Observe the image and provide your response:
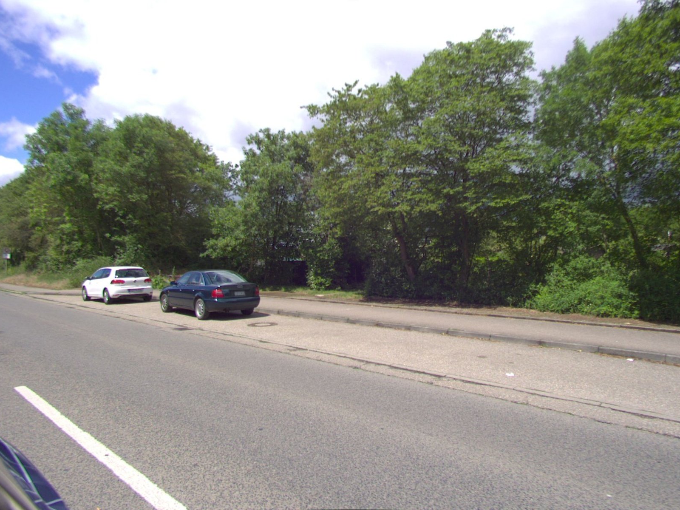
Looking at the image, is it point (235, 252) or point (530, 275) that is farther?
point (235, 252)

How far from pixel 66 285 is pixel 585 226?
28.5 meters

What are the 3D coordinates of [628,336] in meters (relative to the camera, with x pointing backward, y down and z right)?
(-8.11, 1.55, 5.67)

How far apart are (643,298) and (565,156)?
19.6 ft

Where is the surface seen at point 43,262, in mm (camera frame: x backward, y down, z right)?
(-35408, 604, -24070)

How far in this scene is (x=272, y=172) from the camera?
84.6 feet

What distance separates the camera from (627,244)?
17359 mm

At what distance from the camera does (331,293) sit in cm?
2666

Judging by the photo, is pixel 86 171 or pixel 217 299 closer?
pixel 217 299

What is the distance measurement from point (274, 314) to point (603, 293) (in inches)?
464

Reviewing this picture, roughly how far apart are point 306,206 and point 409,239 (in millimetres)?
12545

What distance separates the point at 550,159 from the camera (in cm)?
1633

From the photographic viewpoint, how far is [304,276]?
1335 inches

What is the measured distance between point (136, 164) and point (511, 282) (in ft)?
75.7

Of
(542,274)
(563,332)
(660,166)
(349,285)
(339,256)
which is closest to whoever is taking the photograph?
(563,332)

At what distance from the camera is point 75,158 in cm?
2754

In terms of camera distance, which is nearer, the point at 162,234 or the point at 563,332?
the point at 563,332

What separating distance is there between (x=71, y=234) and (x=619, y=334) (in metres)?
33.2

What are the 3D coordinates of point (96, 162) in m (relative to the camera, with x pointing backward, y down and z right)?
(-27.87, -5.81, -15.66)

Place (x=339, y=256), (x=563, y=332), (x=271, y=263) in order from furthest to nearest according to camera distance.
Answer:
(x=271, y=263) > (x=339, y=256) > (x=563, y=332)

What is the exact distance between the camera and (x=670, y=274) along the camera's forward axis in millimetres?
14538

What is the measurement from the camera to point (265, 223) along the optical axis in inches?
1058

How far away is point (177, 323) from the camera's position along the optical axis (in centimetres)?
1195
